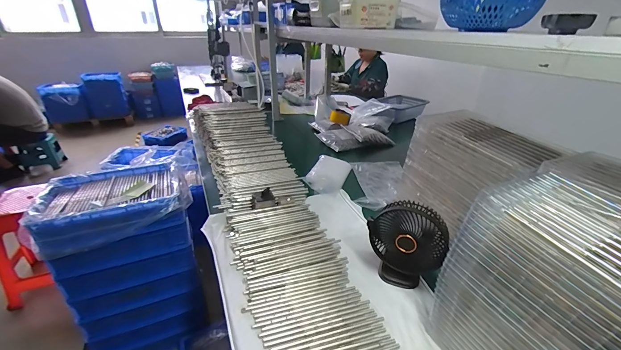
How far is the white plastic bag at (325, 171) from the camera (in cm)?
105.1
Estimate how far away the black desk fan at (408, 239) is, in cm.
59.6
